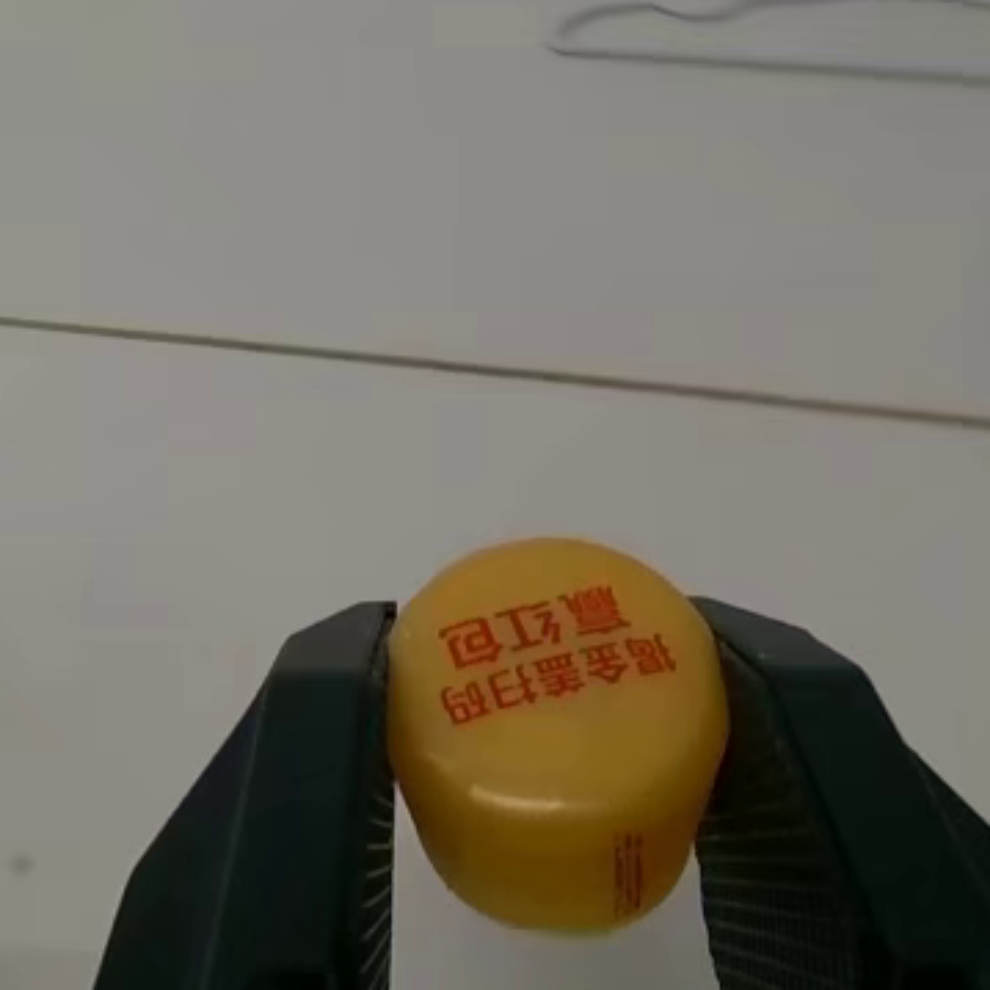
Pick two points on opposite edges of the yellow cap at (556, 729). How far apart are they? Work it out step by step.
True span ≈ 3.0 cm
Endpoints: (551, 927), (562, 541)
Span in pixels = √((562 − 551)² + (927 − 541)²) = 386 px
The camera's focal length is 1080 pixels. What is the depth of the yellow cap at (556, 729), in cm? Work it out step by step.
Depth = focal length × true span ÷ span in pixels = 1080 × 3.0 ÷ 386 = 8.4 cm
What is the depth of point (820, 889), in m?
0.06
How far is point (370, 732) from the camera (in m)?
0.07
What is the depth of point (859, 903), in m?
0.06
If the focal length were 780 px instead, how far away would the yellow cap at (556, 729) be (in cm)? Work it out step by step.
Depth = focal length × true span ÷ span in pixels = 780 × 3.0 ÷ 386 = 6.1 cm
